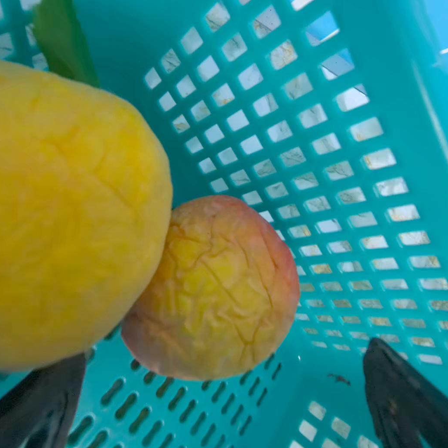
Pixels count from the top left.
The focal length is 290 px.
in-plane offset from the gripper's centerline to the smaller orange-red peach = 0.2 centimeters to the left, 2.2 centimeters up
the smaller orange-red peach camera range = 8.8 centimeters
